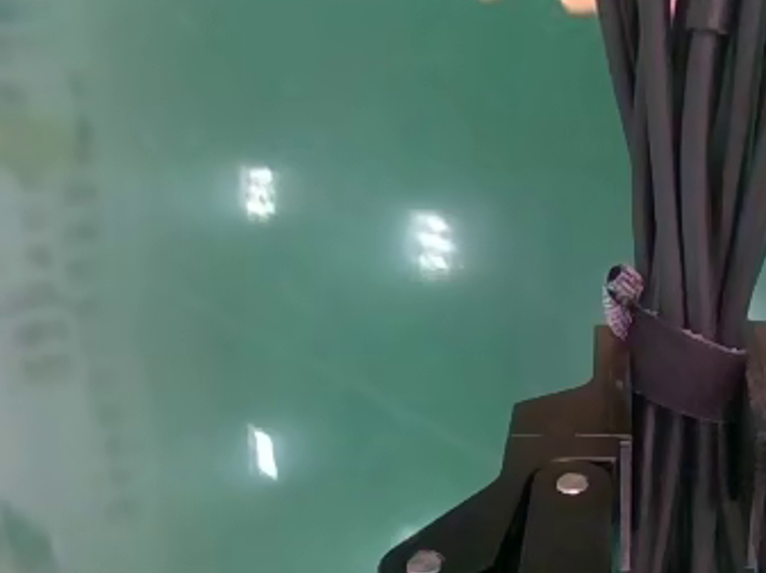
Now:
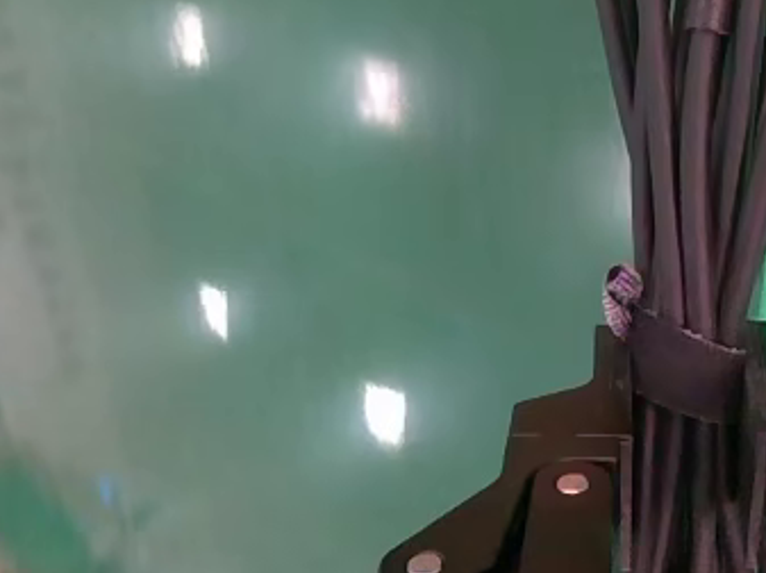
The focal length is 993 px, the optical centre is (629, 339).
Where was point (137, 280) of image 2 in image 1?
[195, 423]
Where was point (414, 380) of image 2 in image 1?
hidden
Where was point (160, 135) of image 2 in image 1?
[226, 285]
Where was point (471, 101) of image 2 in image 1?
[522, 255]
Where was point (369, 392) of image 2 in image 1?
hidden
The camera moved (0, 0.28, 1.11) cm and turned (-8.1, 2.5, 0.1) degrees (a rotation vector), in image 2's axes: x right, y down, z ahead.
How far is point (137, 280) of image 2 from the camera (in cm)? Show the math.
In image 1: (195, 423)
Lens distortion: small
Corrected for the turn = (195, 423) rotated by (8.1, -2.5, -0.1) degrees = (143, 283)
Disparity in x = 143 - 137 = 6 px, too small to triangulate
Depth ~ 79.2 cm
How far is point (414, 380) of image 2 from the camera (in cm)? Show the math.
In image 1: hidden, so can't triangulate
Depth ~ 59.2 cm
